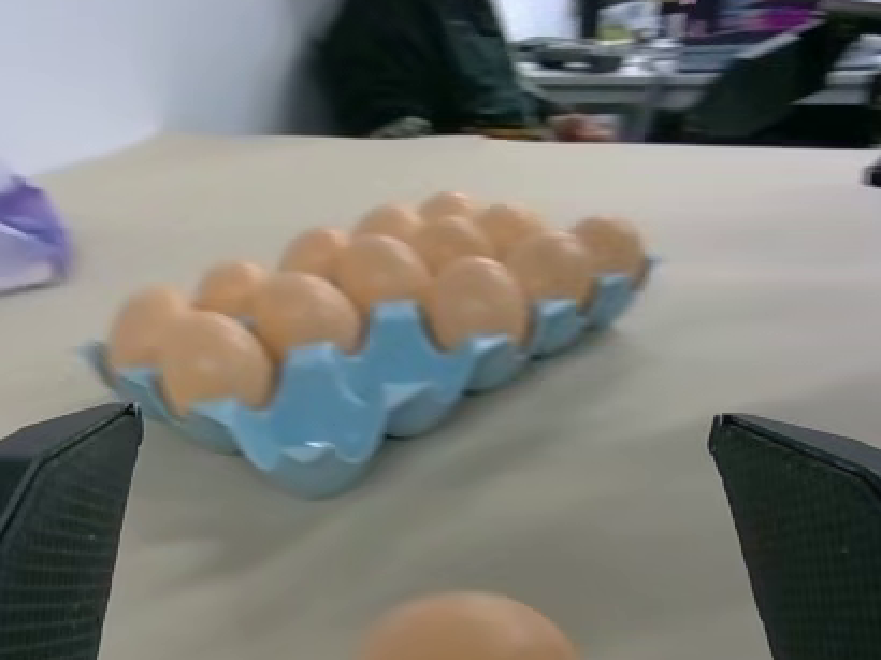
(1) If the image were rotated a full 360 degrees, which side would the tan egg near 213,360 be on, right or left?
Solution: left
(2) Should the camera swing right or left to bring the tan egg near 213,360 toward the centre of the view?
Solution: left
